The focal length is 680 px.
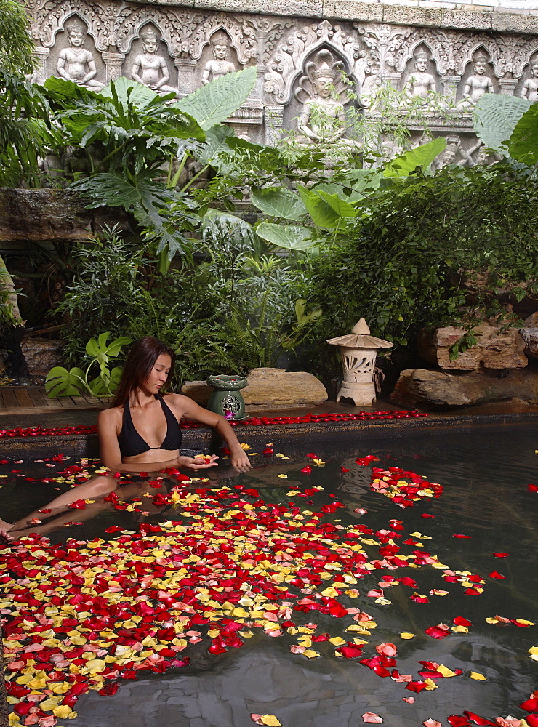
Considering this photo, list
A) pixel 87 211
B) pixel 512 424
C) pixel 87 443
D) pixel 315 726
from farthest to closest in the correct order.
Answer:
pixel 87 211 > pixel 512 424 > pixel 87 443 > pixel 315 726

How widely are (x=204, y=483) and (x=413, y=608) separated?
73.1 inches

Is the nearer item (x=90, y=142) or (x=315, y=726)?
(x=315, y=726)

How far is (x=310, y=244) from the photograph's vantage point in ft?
26.0

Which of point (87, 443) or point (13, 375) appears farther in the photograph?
point (13, 375)

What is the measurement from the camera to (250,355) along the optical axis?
6883 mm

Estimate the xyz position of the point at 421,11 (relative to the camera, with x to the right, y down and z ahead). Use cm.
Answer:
(241, -558, 1076)

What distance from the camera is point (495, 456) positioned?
17.0 ft

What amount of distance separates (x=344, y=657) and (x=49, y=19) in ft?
33.2

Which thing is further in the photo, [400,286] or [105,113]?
[105,113]

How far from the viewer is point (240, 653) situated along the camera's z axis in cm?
240

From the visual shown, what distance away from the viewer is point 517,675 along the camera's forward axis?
233cm

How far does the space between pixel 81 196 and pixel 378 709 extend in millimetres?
6016

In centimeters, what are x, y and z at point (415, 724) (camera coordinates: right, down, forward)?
(45, 110, 207)

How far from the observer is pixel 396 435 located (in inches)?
222

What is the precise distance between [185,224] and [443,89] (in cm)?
619

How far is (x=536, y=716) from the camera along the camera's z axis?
207 centimetres

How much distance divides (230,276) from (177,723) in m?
5.85

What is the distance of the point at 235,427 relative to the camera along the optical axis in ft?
17.1

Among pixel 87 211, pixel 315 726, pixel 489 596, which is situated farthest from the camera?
pixel 87 211

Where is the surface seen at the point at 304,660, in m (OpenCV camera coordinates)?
(0.13, 1.04, 2.38)

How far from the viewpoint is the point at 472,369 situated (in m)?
6.39

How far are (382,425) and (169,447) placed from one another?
6.39 feet
